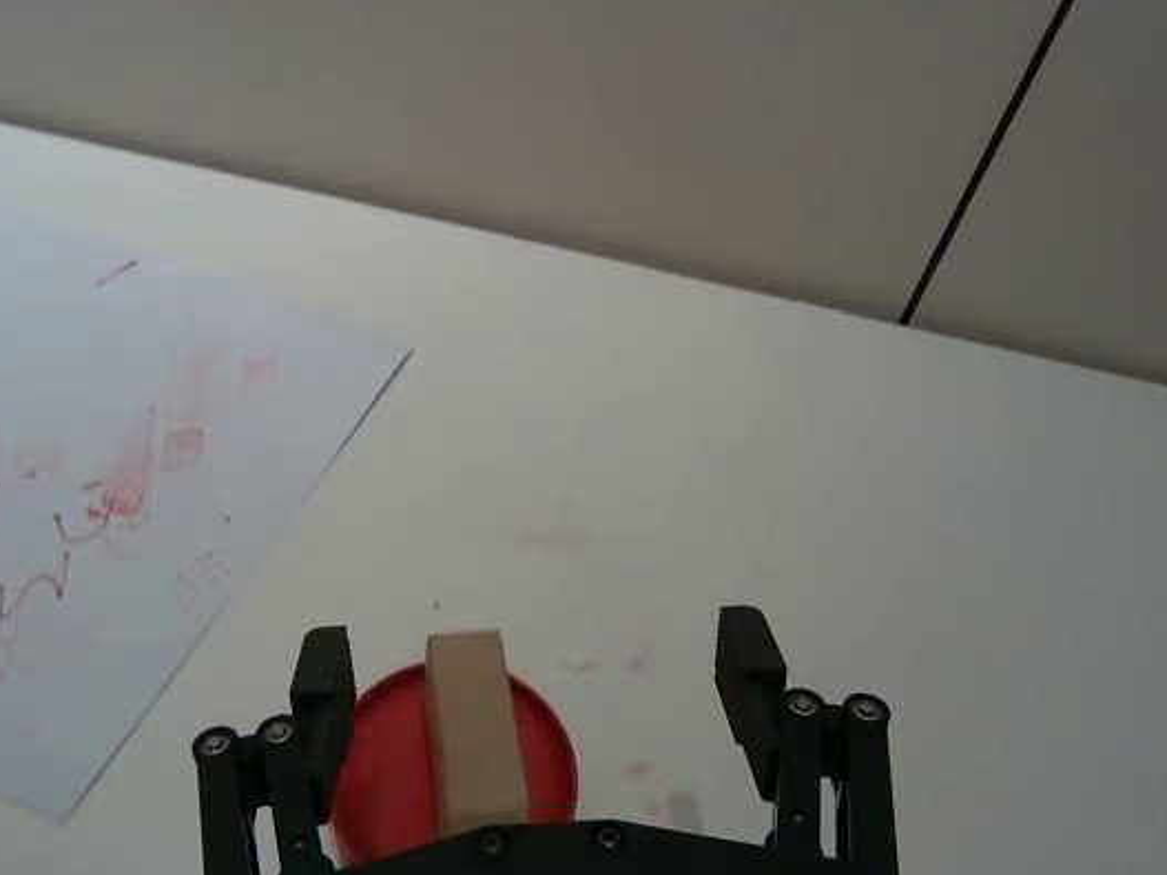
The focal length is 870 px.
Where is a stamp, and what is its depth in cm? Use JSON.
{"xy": [472, 723], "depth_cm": 18.8}
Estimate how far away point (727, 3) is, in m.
0.364
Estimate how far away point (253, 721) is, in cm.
24.2
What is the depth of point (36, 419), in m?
0.300
